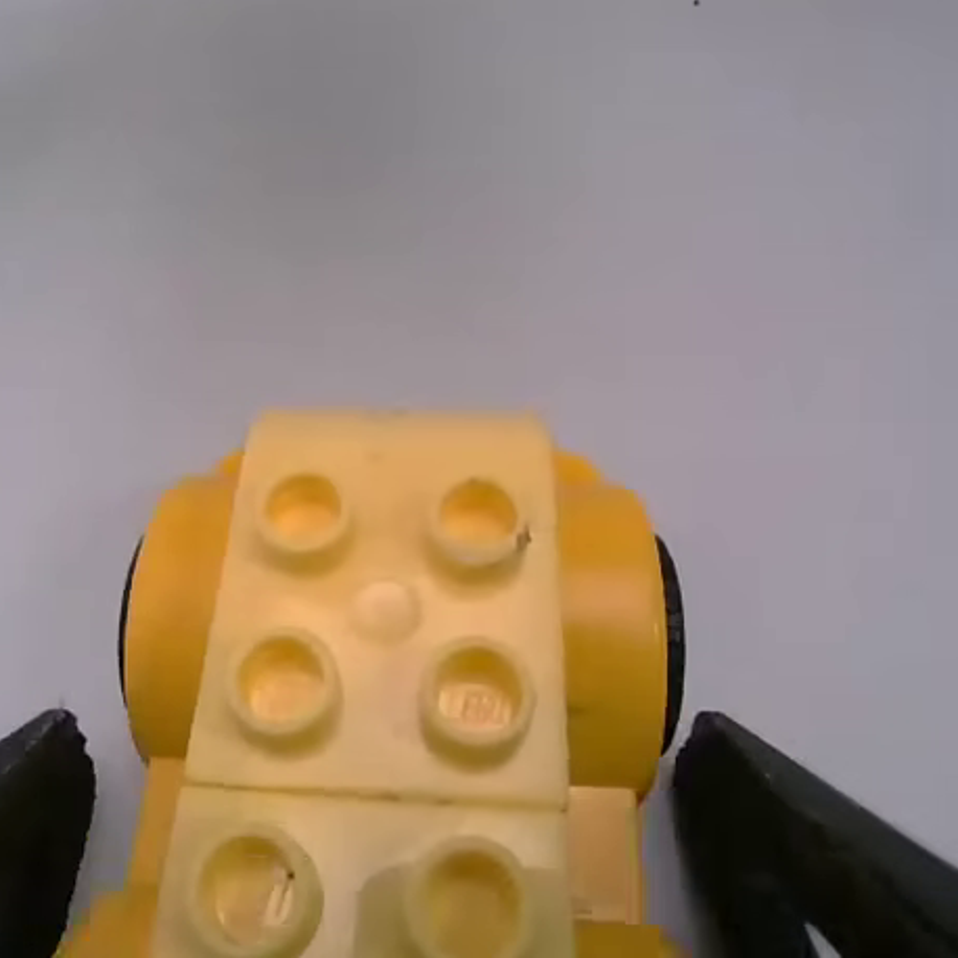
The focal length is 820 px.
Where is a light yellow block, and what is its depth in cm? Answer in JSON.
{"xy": [383, 659], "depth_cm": 7.0}
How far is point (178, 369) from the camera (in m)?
0.145
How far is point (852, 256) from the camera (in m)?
0.151
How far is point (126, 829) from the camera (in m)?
0.102
